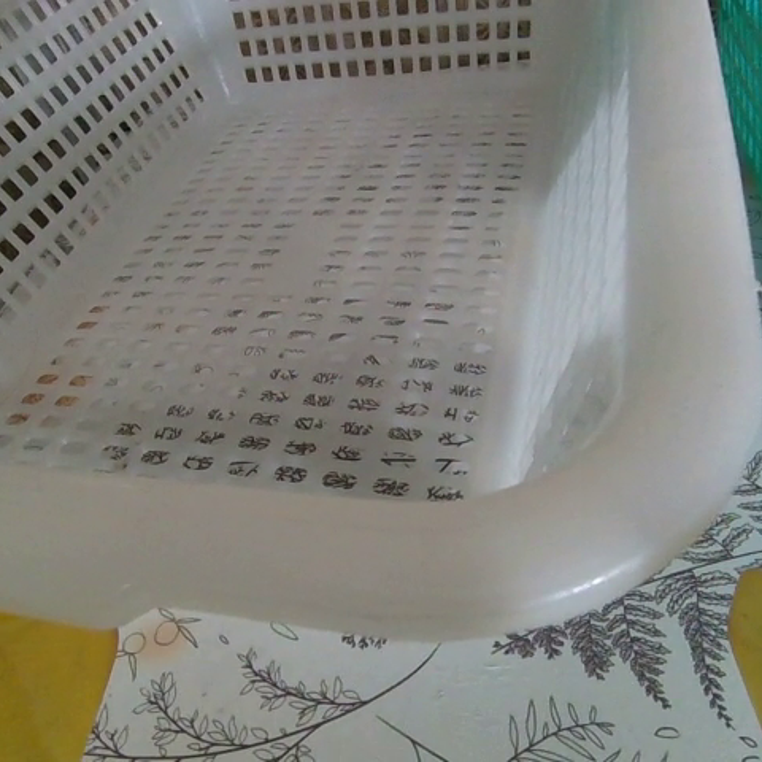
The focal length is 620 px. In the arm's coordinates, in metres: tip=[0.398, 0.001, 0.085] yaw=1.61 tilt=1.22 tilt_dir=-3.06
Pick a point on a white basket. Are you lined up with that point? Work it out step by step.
White basket: at (372, 540)
Spot straight below the gripper: (460, 731)
Error right in the image ≈ 0.000 m
Error up in the image ≈ -0.009 m (measured in the arm's xy plane; from this camera angle, the point appears above the landing spot)
Image right, in the arm's axes = (cos(yaw), sin(yaw)) = (cos(1.61), sin(1.61)) = (-0.039, 0.999)
Image up, in the arm's axes = (-sin(yaw), cos(yaw)) = (-0.999, -0.039)
Move = error right * image right + error up * image up = 0.000 * (-0.039, 0.999) + (-0.009) * (-0.999, -0.039) = (0.009, 0.000) m
Target = tip + move = (0.398, 0.001) + (0.009, 0.000) = (0.407, 0.001) m
Distance to move = sqrt(0.009^2 + 0.000^2) = 0.009 m
Lined up (within 0.02 m)? 0.009 < 0.02, so yes
